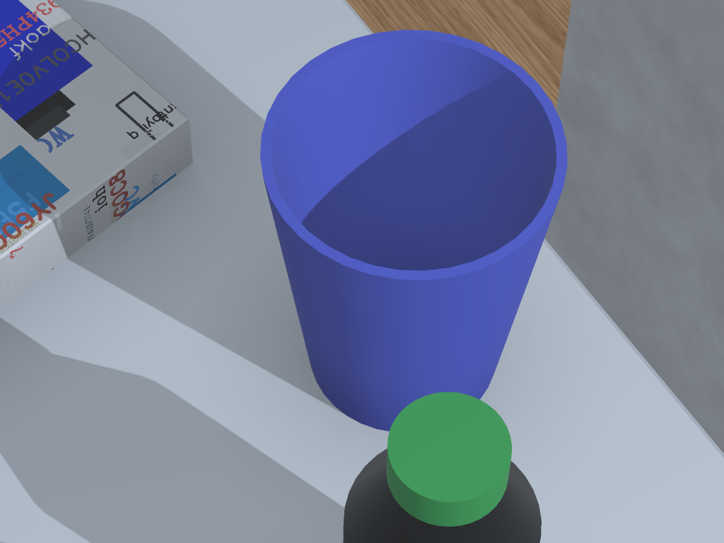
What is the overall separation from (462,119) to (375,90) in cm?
2.8

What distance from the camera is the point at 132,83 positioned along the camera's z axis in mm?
737

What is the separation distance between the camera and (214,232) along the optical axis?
0.738m

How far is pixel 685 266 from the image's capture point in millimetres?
1444

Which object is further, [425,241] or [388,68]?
[425,241]

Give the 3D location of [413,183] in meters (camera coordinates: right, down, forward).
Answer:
(0.016, -0.027, 0.693)

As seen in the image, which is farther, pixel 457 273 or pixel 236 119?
pixel 236 119

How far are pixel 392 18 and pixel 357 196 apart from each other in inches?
47.47

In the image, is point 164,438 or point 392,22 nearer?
point 164,438

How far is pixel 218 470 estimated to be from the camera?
2.267 ft

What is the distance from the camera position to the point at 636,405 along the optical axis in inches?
27.76

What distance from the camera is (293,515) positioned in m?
0.683

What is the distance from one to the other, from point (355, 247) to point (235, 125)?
0.077m

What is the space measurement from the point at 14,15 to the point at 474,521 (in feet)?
0.938

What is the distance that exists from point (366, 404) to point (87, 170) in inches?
4.68

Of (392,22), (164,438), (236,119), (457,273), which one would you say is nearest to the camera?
(457,273)

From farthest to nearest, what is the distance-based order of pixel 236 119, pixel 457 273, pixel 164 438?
pixel 236 119 → pixel 164 438 → pixel 457 273

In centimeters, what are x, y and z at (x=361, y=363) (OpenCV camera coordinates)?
(0.0, 2.7, 65.8)

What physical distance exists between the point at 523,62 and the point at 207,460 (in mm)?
1202

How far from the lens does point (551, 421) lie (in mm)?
702

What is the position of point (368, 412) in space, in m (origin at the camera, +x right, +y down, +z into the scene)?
(0.002, 0.043, 0.690)

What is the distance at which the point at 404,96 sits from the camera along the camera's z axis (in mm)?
664

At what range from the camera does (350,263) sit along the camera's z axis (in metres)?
0.604
